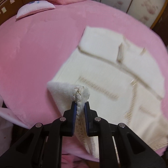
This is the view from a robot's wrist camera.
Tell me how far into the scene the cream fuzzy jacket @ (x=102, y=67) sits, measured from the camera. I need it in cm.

30.7 centimeters

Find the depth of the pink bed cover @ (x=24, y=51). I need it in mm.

289 millimeters

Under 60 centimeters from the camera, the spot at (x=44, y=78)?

yes

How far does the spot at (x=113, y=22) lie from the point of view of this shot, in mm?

475 millimeters

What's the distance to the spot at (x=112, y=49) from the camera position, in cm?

34.7 centimeters

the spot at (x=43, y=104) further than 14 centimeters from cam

yes

